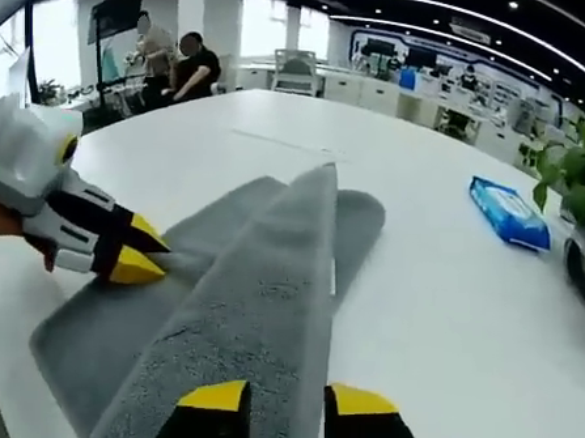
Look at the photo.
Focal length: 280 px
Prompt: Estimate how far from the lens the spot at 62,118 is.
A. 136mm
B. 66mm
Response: A

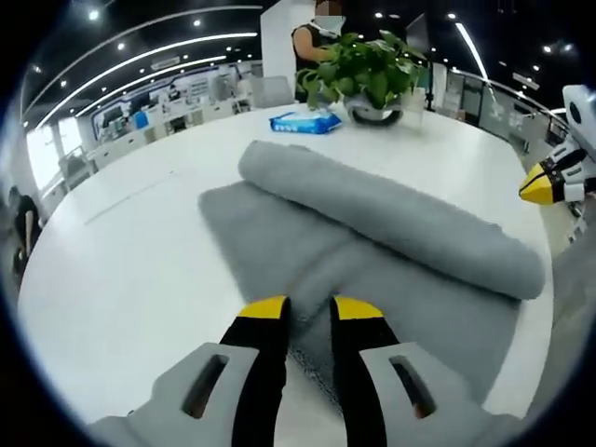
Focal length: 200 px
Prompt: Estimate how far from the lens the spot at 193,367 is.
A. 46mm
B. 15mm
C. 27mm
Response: A

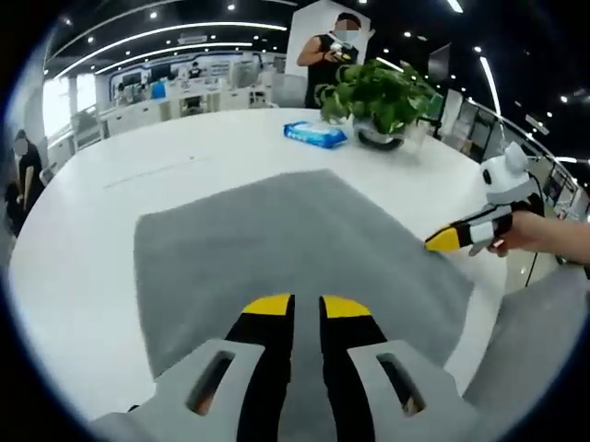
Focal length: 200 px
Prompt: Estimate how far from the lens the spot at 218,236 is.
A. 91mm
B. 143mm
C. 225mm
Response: C

